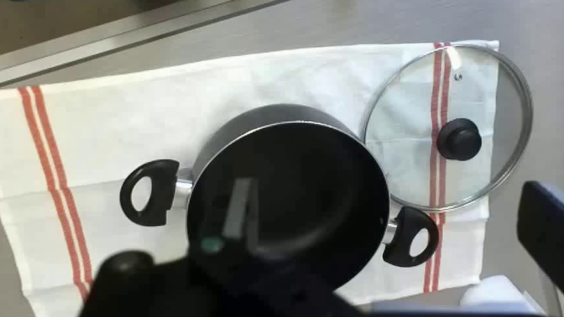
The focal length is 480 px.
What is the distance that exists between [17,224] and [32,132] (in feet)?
0.452

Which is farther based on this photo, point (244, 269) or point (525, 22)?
point (525, 22)

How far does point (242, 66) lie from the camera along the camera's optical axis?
1.991 feet

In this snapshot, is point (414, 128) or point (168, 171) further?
point (414, 128)

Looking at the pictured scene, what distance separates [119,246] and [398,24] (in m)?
0.490

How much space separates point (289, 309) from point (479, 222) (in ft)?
2.374

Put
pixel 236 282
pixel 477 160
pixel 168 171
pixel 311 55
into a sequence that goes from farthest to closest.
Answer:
pixel 477 160 → pixel 311 55 → pixel 168 171 → pixel 236 282

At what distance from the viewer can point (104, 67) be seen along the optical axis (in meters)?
0.589

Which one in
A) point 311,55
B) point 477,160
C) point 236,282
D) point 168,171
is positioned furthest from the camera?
point 477,160

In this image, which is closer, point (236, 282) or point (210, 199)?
point (236, 282)

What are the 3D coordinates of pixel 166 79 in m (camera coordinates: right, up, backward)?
(-0.144, 0.100, -0.601)

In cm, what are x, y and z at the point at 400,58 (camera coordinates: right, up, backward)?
(15.7, 13.3, -62.6)

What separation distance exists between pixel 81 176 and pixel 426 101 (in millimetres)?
472

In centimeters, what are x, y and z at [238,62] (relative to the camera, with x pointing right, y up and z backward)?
(-5.4, 12.1, -60.5)

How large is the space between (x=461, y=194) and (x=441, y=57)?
21.6 centimetres

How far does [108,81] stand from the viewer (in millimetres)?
593

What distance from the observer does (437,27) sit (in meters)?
0.617

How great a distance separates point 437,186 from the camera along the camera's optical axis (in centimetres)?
70.1

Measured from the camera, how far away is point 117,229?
2.235 ft

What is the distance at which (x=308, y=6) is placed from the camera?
591 millimetres

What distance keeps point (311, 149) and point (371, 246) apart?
0.498 ft

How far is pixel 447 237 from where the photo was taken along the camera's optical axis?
74.1cm

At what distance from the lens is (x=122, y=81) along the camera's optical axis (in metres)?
0.595
